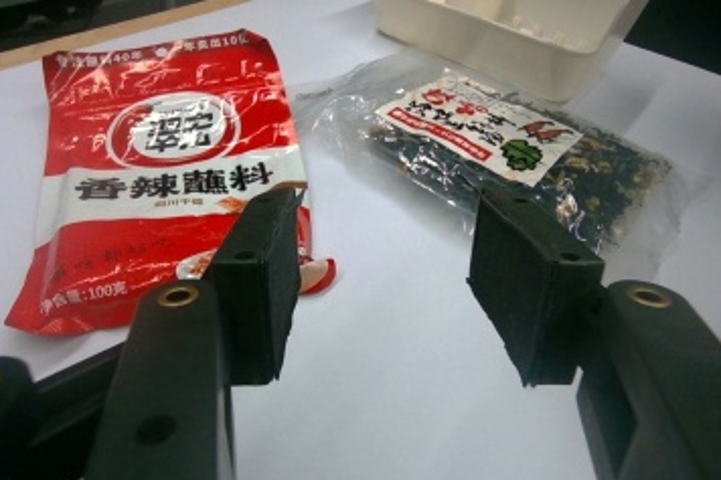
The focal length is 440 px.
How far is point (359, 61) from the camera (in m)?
0.414
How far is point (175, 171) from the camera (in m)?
0.276
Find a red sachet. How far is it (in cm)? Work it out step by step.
Pixel: (146, 161)
Endpoints: (40, 197), (301, 164)
Apparent size = √((301 - 40)² + (197 - 164)²) = 263 px
Actual size ≈ 15.4 cm
Distance from the camera = focal length × actual size / apparent size = 440 × 15.4 / 263 = 25.8 cm
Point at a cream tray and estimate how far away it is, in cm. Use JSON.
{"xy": [507, 39], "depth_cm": 36.9}
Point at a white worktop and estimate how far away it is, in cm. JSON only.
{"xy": [416, 355], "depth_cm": 21.2}
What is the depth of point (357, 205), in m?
0.279
